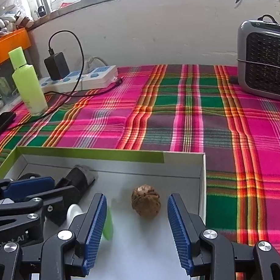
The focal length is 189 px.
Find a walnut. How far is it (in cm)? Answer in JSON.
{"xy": [146, 200], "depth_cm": 14.2}
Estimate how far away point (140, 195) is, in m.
0.14
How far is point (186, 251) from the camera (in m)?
0.07
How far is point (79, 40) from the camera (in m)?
0.50
